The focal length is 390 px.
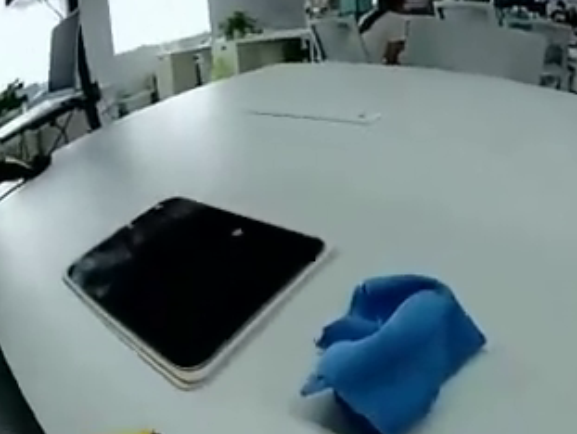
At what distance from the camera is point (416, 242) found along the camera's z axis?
315 millimetres

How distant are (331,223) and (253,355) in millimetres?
160

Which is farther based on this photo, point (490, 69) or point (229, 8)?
point (229, 8)

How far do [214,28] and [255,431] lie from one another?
5599 mm

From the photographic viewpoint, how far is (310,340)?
240mm

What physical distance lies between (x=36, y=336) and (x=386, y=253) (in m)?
0.316

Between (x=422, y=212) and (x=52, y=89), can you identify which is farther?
(x=52, y=89)

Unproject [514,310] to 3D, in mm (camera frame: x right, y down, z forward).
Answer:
(154, 63, 229)

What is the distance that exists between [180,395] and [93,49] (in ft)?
16.305

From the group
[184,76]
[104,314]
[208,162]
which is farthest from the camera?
[184,76]

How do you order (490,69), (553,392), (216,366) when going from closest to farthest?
(553,392), (216,366), (490,69)

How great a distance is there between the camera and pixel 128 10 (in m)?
4.128

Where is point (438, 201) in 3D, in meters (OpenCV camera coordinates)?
(0.150, -0.018, 0.371)

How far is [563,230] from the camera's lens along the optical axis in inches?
11.92

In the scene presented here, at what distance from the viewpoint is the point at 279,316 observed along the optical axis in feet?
0.856

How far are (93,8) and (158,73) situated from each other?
130.3 centimetres

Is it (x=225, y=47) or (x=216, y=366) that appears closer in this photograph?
(x=216, y=366)

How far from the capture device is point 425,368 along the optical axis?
180 millimetres

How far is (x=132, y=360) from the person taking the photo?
0.246 meters

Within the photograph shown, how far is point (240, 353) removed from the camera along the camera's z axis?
0.780 feet

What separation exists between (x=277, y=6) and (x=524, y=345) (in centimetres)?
616.4

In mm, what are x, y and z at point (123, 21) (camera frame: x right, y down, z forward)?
(-2152, -2450, 4130)

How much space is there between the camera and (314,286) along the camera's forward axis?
0.929 ft
